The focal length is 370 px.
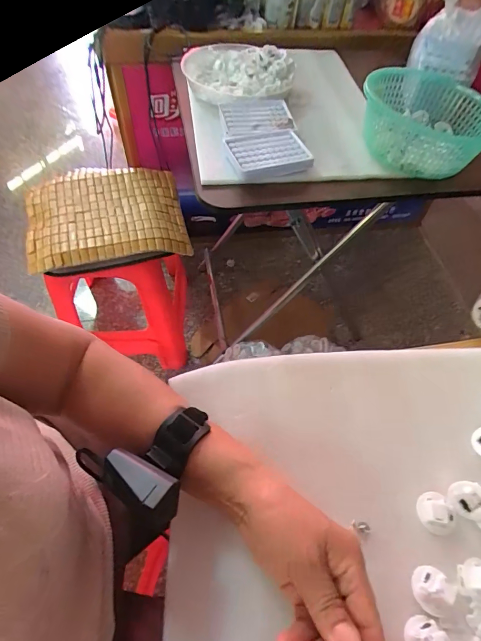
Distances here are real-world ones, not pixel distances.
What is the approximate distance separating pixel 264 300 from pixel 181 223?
0.537m

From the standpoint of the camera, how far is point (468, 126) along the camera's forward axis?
705 mm

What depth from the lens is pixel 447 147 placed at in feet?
1.925

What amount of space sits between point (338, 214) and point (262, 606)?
1.430m

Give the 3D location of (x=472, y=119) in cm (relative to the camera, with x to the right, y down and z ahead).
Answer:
(43.5, -37.8, 69.6)

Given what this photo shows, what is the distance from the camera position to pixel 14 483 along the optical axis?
0.238 metres

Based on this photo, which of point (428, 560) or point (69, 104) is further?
point (69, 104)

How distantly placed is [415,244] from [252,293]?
713mm

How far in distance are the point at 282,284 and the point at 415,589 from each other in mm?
1181

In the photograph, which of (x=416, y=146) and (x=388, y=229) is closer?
(x=416, y=146)

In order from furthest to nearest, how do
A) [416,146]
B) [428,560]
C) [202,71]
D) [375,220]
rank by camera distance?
[375,220] > [202,71] > [416,146] > [428,560]

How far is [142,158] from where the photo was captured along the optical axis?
1.216 meters

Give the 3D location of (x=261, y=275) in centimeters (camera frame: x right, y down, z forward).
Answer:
(8.1, -17.8, 144.9)

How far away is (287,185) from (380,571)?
0.546 meters

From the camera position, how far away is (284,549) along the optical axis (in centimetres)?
25.9

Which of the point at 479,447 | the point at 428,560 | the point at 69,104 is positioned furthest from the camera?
the point at 69,104

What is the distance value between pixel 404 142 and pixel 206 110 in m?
0.381

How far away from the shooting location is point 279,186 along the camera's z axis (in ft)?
2.048

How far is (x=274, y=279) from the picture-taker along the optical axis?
1.435 m

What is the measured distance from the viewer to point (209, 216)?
56.18 inches

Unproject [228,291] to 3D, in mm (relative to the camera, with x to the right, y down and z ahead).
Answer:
(-45, -112, 1440)

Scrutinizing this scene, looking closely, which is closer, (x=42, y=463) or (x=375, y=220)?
(x=42, y=463)

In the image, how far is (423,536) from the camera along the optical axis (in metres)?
0.322
